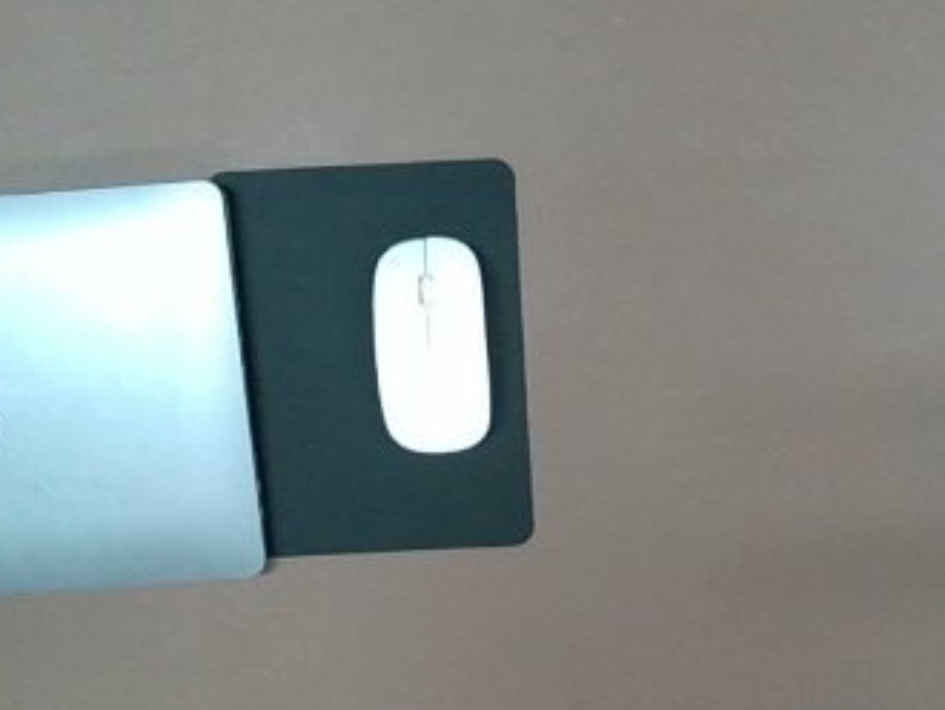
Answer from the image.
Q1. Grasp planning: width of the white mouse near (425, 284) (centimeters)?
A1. 5.9

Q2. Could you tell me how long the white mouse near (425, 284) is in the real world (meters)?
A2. 0.112

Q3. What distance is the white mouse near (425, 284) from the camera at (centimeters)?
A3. 58.6

